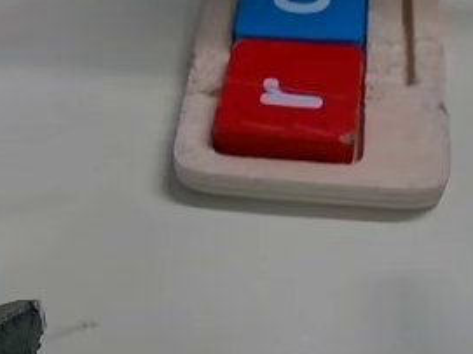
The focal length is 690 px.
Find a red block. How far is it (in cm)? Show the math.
Pixel: (290, 103)
Opposite edges: (221, 96), (362, 105)
Size in pixels = sqrt((362 - 221)^2 + (105 - 96)^2) = 141 px
Actual size: about 3.1 cm
Distance = focal length * actual size / size in pixels = 690 * 3.1 / 141 = 15.2 cm
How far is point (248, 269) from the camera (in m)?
0.141
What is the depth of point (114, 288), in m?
0.140
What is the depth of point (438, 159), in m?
0.148
